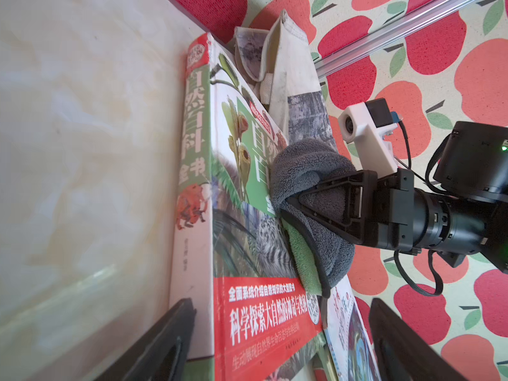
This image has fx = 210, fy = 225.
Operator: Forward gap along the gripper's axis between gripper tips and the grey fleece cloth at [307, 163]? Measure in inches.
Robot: Approximately 4.7in
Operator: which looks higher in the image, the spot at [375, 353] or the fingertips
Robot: The fingertips
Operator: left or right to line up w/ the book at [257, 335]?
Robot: Left
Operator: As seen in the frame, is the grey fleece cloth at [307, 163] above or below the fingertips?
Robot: Above
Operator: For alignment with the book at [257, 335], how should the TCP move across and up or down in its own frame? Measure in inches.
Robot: Left 0.5in; down 1.3in
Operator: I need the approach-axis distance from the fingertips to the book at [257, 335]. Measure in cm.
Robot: Approximately 0.7cm
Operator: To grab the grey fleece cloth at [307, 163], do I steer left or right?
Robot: Right
